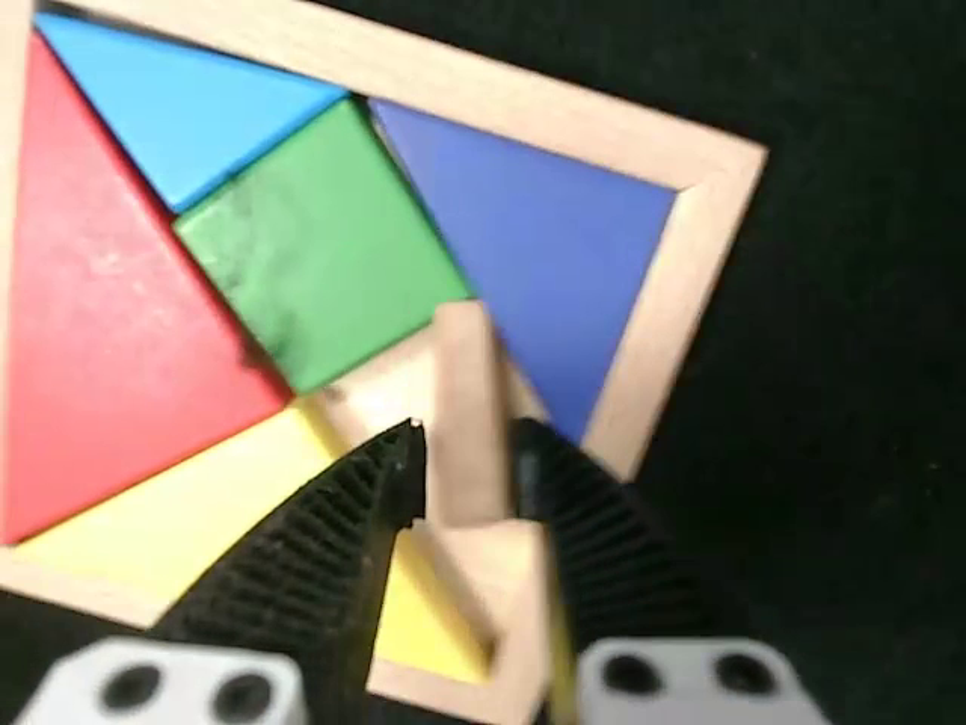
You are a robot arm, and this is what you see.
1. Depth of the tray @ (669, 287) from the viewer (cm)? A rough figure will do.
12 cm.
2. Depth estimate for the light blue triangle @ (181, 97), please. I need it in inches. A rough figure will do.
About 4 in.
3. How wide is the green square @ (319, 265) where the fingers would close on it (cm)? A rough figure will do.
Around 4 cm, I'd say.
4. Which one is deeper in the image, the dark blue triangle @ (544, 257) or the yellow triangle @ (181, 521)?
the yellow triangle
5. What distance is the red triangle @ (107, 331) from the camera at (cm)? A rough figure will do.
Looks like 12 cm.
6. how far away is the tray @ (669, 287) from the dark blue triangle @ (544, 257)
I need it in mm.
roughly 22 mm
